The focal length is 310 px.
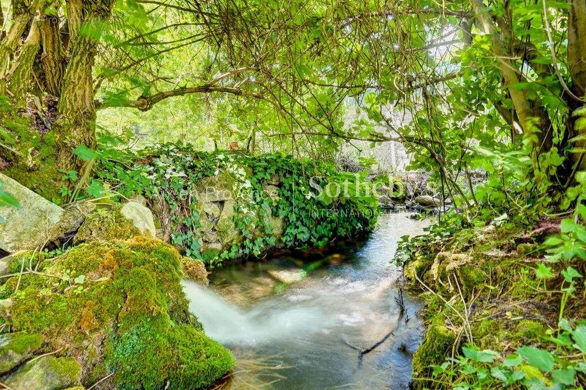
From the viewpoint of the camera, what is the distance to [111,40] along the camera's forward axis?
6.80ft

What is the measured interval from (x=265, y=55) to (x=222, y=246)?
379 centimetres

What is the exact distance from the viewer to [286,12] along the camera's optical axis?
2619 mm

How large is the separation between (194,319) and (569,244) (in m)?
2.42

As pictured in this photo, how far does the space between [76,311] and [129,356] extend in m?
0.41

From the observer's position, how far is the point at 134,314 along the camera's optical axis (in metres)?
1.95

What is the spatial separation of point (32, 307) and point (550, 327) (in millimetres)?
2836

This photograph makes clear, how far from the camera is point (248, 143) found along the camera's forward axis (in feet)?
20.4

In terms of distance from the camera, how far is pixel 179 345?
79.7 inches

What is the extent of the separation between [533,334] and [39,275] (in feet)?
9.57

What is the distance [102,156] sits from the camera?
336 centimetres

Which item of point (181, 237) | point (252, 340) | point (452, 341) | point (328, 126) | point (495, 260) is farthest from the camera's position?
point (181, 237)

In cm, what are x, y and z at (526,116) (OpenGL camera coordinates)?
(169, 57, -223)

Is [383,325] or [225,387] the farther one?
[383,325]

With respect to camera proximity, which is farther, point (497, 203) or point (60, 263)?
point (497, 203)

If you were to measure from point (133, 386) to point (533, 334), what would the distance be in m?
2.24

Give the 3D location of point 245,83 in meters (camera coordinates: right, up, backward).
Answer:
(-0.51, 1.19, -3.31)

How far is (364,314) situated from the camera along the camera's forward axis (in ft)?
11.3

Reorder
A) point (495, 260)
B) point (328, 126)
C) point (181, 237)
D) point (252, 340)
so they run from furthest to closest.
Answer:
point (181, 237) → point (328, 126) → point (252, 340) → point (495, 260)

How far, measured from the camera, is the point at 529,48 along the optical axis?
6.84 feet

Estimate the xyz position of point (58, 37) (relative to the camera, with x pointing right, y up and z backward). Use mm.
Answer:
(-2055, 1376, -2689)

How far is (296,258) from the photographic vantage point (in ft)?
19.0
